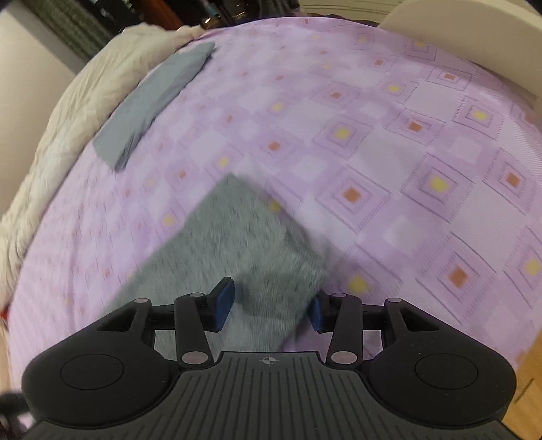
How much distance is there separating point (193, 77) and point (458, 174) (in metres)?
0.41

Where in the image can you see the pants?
[234, 244]

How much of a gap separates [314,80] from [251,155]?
0.350 ft

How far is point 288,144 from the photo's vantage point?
19.4cm

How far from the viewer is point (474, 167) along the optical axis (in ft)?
0.38

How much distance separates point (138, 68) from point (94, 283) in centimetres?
64.6

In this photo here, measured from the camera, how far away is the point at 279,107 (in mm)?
220

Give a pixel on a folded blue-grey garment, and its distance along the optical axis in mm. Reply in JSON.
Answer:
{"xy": [156, 102], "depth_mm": 354}

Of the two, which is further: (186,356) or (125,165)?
(125,165)

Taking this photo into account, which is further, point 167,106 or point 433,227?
point 167,106

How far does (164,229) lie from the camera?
0.22 m

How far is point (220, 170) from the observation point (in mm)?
217

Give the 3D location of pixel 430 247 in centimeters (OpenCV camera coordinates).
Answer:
(8.8, 0.8, 11.5)

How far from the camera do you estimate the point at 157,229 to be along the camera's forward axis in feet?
0.74

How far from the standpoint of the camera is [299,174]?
176 mm

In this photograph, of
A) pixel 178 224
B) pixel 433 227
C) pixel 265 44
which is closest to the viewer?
pixel 433 227

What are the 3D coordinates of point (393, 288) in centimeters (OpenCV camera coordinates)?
(6.6, 2.9, 11.8)

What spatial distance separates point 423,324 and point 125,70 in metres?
0.84

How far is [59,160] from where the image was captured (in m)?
0.55

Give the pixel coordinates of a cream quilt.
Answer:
(68, 135)
